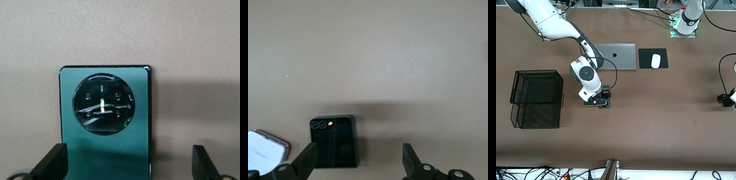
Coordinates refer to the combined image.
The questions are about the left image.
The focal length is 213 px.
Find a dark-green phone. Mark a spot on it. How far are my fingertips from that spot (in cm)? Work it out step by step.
Where the fingertips would meet: at (131, 149), depth: about 16.4 cm
Dark-green phone: at (106, 132), depth: about 16.2 cm
Ahead = object depth - fingertip depth = 16.2 - 16.4 = -0.2 cm
Right of the fingertips: about -1.9 cm
Down from the fingertips: about -1.4 cm
Distance = sqrt(ahead^2 + right^2 + down^2) = sqrt((-0.2)^2 + (-1.9)^2 + (-1.4)^2) = 2.4 cm
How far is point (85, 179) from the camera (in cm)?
16.8
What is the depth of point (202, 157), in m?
0.128
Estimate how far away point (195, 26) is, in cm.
16.4
